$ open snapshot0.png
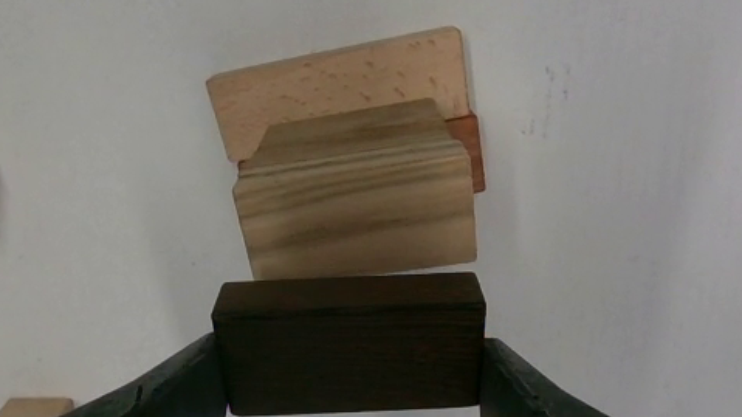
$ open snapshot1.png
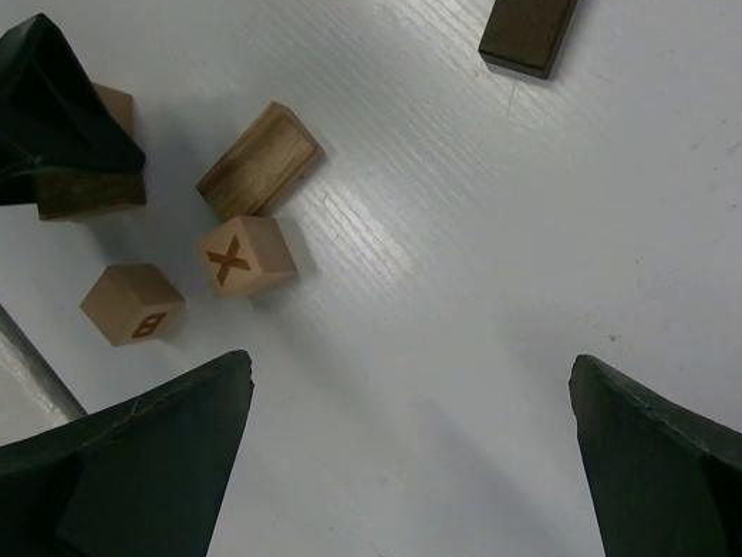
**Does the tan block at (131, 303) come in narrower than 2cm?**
No

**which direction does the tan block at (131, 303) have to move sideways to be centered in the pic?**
Right

